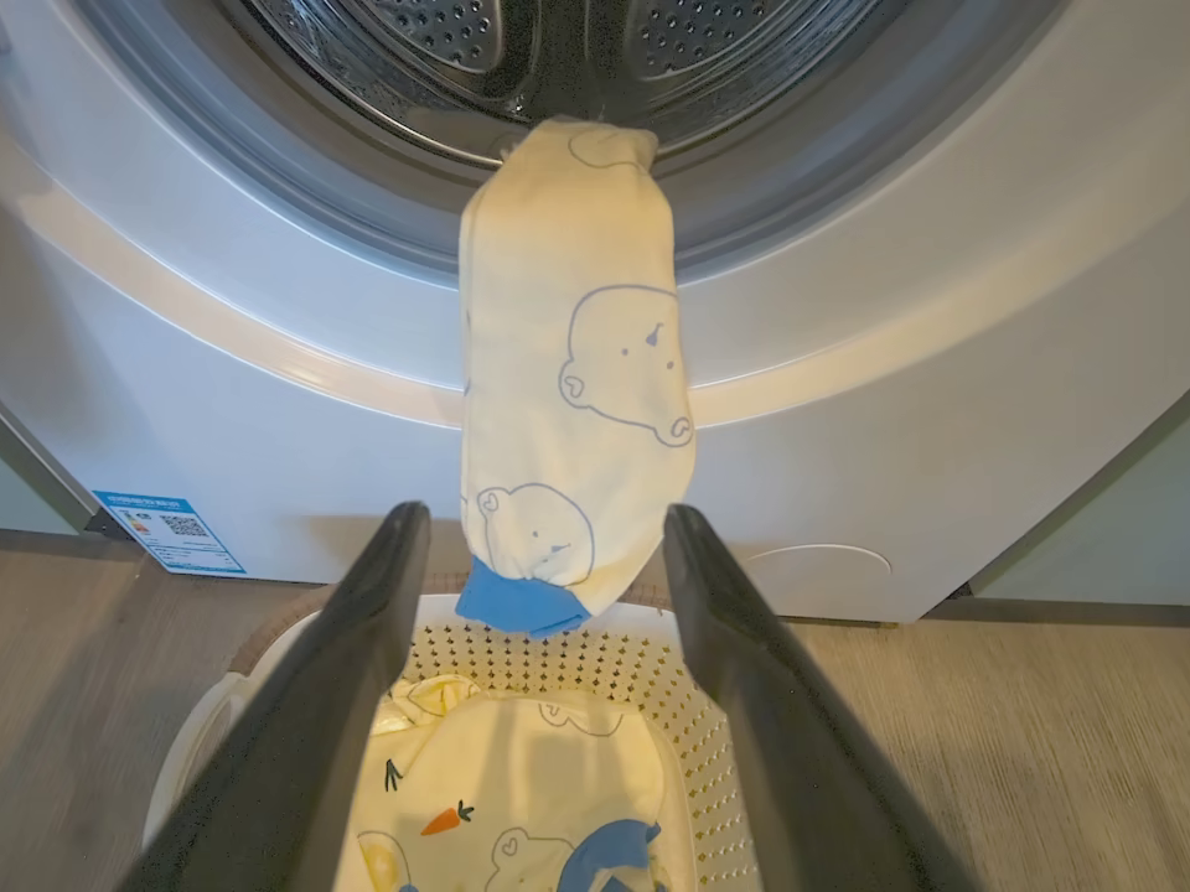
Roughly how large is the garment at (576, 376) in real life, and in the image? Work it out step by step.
Physical span: about 23.5 cm
Edges: (576, 623), (578, 122)
Span in the image = sqrt((578 - 576)^2 + (623 - 122)^2) = 501 px
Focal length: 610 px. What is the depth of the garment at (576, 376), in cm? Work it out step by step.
Depth = focal length * physical span / span in the image = 610 * 23.5 / 501 = 28.6 cm
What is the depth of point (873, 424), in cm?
28.6
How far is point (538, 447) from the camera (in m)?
0.270
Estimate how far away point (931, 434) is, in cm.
28.9
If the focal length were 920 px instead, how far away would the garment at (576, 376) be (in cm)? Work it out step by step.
Depth = focal length * physical span / span in the image = 920 * 23.5 / 501 = 43.2 cm
